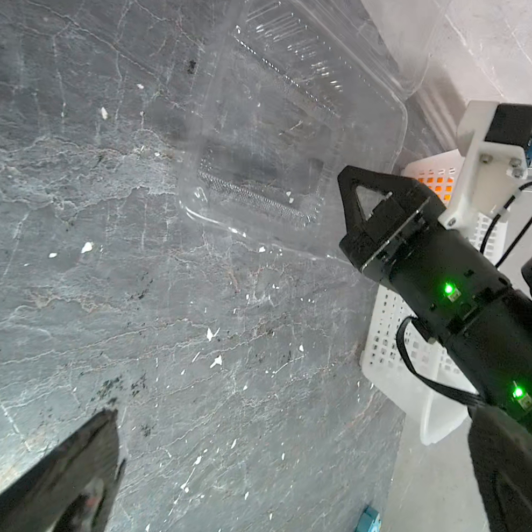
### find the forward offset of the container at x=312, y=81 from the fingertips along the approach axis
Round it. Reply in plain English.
Still 29 cm.

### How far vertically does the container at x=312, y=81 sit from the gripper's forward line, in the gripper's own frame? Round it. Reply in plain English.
A correction of 5 cm up.

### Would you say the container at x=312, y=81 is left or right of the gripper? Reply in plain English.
Should be right.

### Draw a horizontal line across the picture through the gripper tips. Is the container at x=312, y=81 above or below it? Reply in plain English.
In the picture, the container at x=312, y=81 is above the gripper tips.

